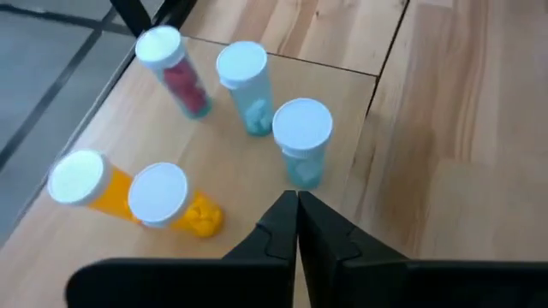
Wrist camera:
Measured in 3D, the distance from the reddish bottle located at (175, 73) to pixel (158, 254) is 4 inches.
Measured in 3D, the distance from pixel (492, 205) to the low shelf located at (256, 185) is 7 inches.
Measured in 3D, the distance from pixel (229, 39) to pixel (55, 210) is 8 inches.
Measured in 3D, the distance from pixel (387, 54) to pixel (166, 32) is 8 inches.
